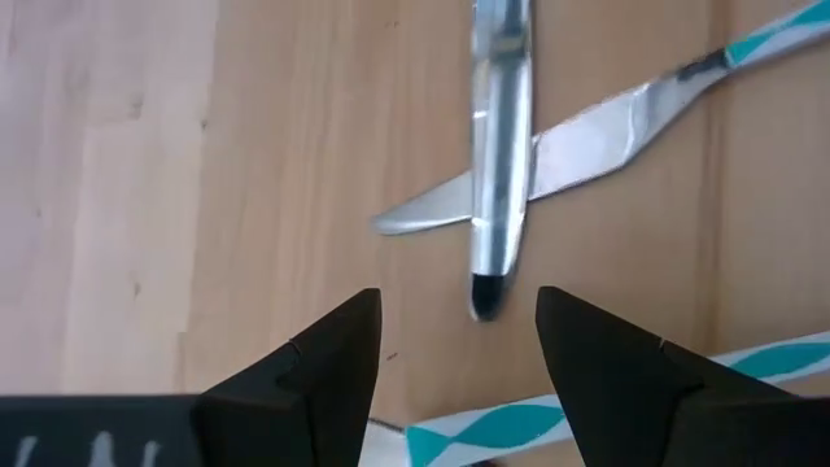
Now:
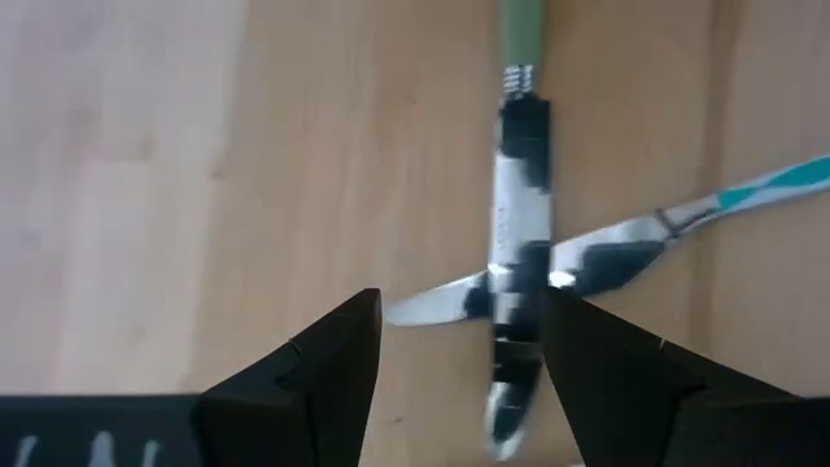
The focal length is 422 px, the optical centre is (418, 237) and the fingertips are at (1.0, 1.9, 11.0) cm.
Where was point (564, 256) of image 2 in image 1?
[550, 143]
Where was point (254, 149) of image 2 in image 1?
[239, 93]
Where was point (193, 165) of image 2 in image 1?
[182, 117]
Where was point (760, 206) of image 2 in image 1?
[780, 53]
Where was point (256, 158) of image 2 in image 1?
[241, 102]
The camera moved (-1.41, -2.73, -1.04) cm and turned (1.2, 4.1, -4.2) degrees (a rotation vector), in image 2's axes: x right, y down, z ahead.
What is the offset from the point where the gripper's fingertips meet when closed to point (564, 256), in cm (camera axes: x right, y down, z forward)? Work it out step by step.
Same point in image 1: (550, 143)
Lens distortion: small
Corrected for the turn = (550, 143) rotated by (-1.2, -4.1, 4.2) degrees = (523, 163)
Disparity in y = 163 − 256 = -93 px
Pixels from centre = 163 − 237 = -74 px
Depth = (focal length × move down − pixels from centre × move ahead) ÷ disparity = (422 × (-2.73) − (-74) × (-1.04)) ÷ (-93) = (-1152.06 − 76.96) ÷ (-93) = -1229.02 ÷ (-93) = 13.2 cm
Right of the camera = (x − centre x) × depth ÷ focal length = (564 − 418) × 13.2 ÷ 422 = 4.6 cm
Down from the camera = (y − centre y) × depth ÷ focal length = (256 − 237) × 13.2 ÷ 422 = 0.6 cm
Offset = (right, down, depth) − fingertips = (4.6, 0.6, 13.2) − (1.0, 1.9, 11.0) = (3.6, -1.3, 2.2) cm
Between the fingers? no
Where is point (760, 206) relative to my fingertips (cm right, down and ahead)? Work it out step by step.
Same point in image 1: (780, 53)
Lens distortion: small
Corrected for the turn = (780, 53) rotated by (-1.2, -4.1, 4.2) degrees = (739, 98)
Disparity in y = 98 − 206 = -108 px
Pixels from centre = 98 − 237 = -139 px
Depth = (focal length × move down − pixels from centre × move ahead) ÷ disparity = (422 × (-2.73) − (-139) × (-1.04)) ÷ (-108) = (-1152.06 − 144.56) ÷ (-108) = -1296.62 ÷ (-108) = 12.0 cm
Right of the camera ≈ 9.9 cm
Down from the camera ≈ -0.9 cm
Offset = (right, down, depth) − fingertips = (9.9, -0.9, 12.0) − (1.0, 1.9, 11.0) = (8.9, -2.8, 1.0) cm
Between the fingers? no
